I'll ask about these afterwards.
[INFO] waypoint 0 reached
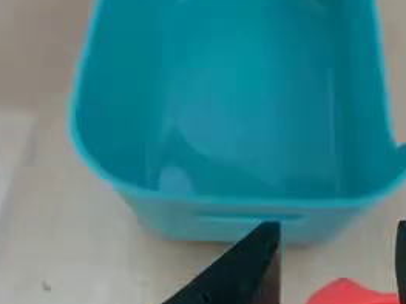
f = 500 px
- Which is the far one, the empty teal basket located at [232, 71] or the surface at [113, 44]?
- The empty teal basket located at [232, 71]
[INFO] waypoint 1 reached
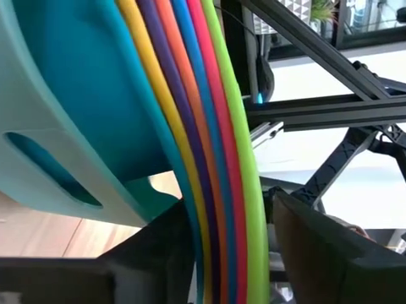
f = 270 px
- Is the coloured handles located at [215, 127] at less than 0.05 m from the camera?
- No
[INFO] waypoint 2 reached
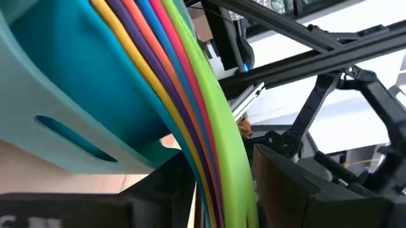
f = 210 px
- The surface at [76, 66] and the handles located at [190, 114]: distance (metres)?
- About 0.054 m
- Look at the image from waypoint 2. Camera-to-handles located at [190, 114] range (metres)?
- About 0.080 m
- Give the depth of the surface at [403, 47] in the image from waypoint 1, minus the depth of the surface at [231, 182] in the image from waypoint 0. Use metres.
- 2.602 m
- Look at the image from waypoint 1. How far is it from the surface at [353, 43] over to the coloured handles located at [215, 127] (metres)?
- About 3.537 m
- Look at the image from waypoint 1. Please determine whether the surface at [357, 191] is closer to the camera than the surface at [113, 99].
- No
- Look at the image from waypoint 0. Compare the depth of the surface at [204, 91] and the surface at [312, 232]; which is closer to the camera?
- The surface at [312, 232]
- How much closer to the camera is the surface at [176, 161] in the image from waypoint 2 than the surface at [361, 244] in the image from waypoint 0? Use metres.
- 0.112 m
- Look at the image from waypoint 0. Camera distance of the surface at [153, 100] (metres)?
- About 0.222 m
